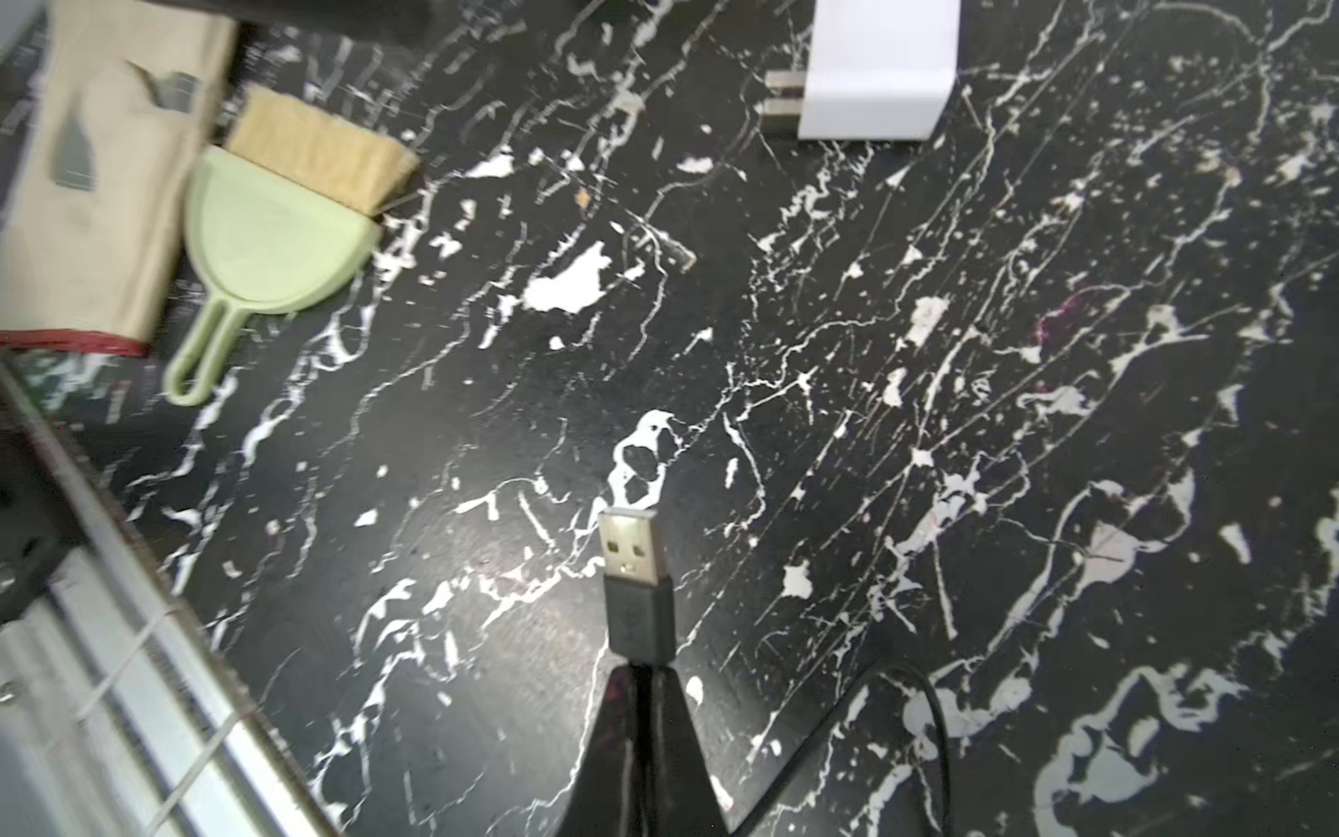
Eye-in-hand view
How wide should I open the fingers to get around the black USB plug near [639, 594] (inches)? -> 0.5 in.
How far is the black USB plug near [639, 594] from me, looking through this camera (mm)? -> 85 mm.
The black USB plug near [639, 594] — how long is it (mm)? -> 27 mm.
